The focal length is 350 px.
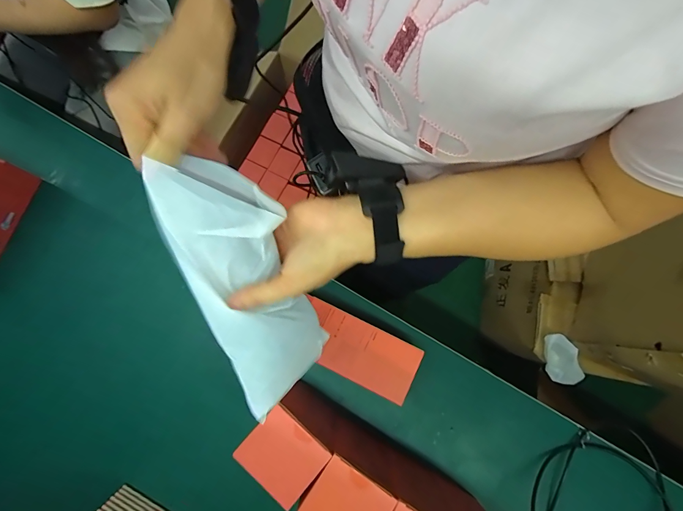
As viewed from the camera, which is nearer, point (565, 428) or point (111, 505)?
point (111, 505)

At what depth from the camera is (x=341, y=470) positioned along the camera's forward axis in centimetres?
37.6

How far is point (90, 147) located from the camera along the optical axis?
0.68m

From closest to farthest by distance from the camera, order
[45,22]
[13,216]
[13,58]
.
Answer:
[13,216]
[45,22]
[13,58]

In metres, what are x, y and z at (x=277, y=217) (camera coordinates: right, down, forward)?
(-0.052, -0.031, 0.283)

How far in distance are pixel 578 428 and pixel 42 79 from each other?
1.33 m

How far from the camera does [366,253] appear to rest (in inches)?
11.11

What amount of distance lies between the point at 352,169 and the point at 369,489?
0.34 metres

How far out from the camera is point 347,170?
30.8 cm

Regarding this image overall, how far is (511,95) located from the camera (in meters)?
0.17

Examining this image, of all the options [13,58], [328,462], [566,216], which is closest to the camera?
[566,216]

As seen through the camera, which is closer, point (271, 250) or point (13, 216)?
point (271, 250)

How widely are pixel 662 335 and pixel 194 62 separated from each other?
0.89 m

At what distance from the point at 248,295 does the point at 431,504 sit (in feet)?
1.21

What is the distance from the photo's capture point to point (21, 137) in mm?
606

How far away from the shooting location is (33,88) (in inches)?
32.10

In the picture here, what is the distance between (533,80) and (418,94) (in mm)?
58

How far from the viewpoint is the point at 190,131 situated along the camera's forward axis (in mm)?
259

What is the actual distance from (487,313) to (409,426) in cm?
76.8

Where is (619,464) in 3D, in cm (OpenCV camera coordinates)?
(44.5, 33.4, 55.3)

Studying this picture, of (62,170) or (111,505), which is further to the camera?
(62,170)

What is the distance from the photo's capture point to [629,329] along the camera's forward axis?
2.512 ft

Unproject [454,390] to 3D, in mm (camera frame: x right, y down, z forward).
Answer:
(189, 225, 577)
